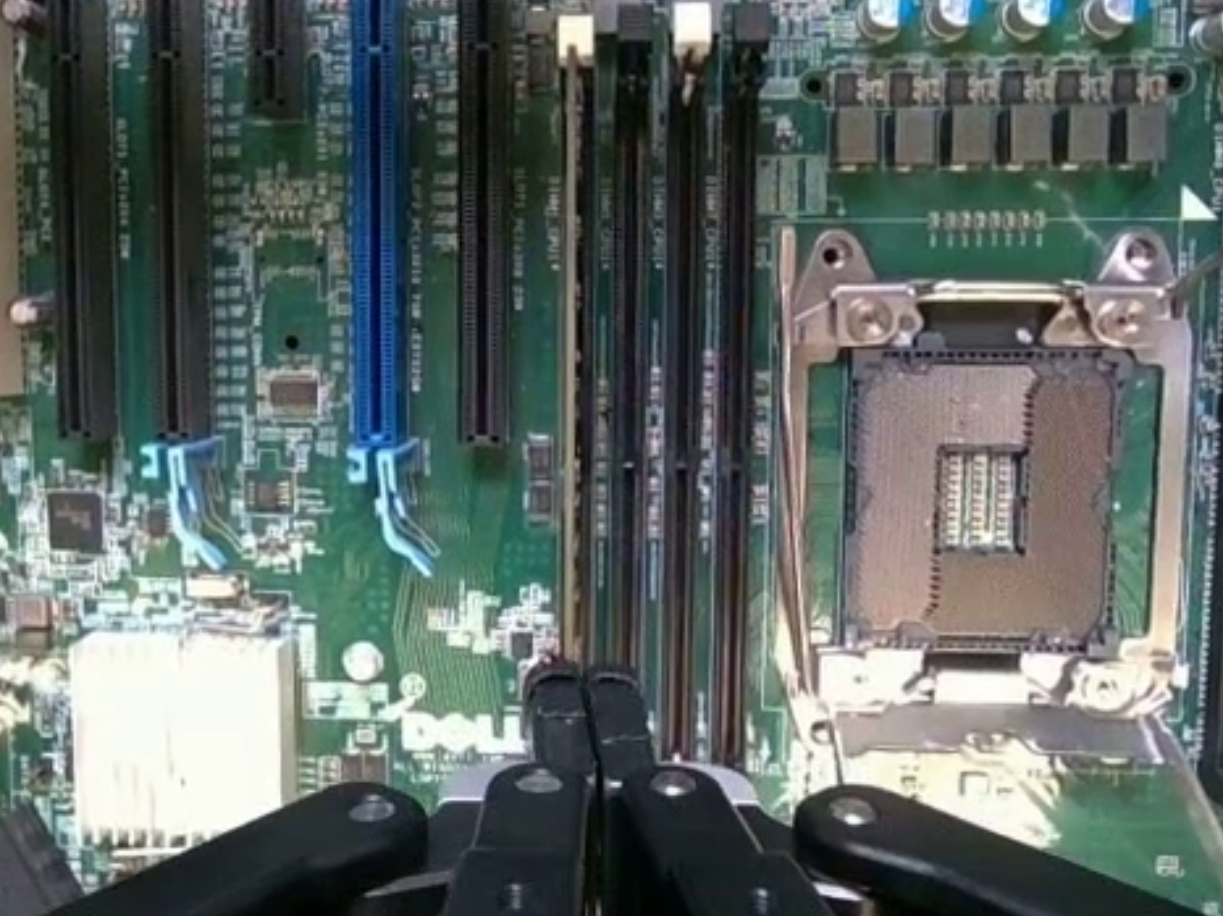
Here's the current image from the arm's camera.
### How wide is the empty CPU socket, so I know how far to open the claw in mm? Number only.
48

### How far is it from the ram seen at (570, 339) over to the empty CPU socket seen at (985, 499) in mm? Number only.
88

